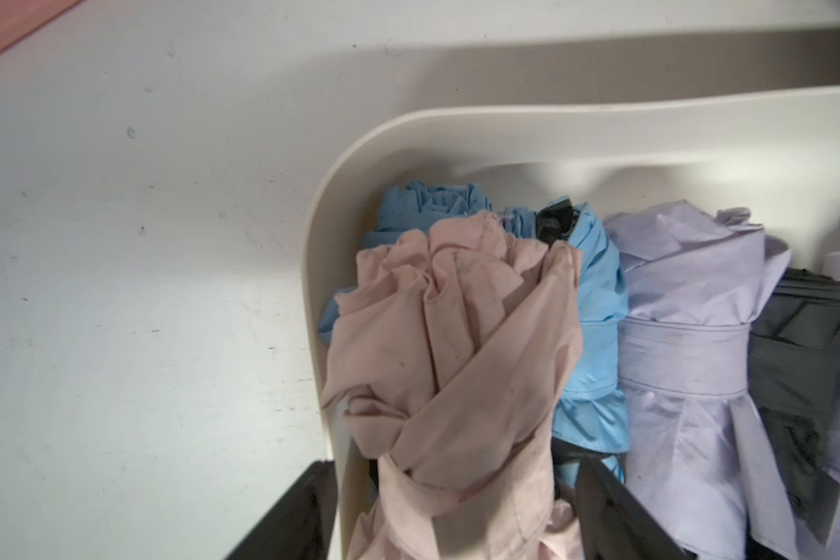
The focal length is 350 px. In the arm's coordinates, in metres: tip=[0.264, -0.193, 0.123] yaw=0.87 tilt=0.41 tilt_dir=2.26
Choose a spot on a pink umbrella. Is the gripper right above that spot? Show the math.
Pink umbrella: at (450, 359)
Spot straight below the gripper: (457, 470)
Error right in the picture ≈ -0.001 m
Error up in the picture ≈ 0.027 m
Picture right, in the arm's axes = (cos(yaw), sin(yaw)) = (cos(0.87), sin(0.87)) = (0.645, 0.764)
Picture up, in the arm's axes = (-sin(yaw), cos(yaw)) = (-0.764, 0.645)
Move = error right × picture right + error up × picture up = -0.001 × (0.645, 0.764) + 0.027 × (-0.764, 0.645) = (-0.021, 0.017) m
New position = tip + move = (0.264, -0.193) + (-0.021, 0.017) = (0.243, -0.176) m
Length of the move = √((-0.021)² + 0.017²) = 0.027 m
Lined up (within 0.02 m)? 0.027 ≥ 0.02, so no
